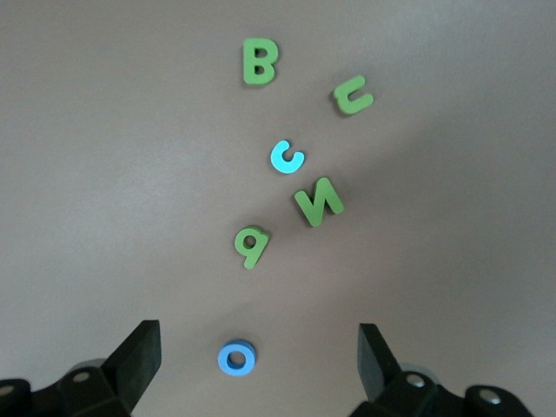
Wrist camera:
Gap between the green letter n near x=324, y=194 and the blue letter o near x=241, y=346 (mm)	121
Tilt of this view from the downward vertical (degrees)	11
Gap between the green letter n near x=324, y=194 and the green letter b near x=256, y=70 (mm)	81
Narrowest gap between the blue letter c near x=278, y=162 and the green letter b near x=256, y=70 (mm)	42
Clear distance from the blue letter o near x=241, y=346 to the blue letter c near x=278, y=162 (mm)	152
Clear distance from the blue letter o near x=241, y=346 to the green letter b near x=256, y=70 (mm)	213
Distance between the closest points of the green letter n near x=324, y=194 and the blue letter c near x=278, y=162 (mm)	15
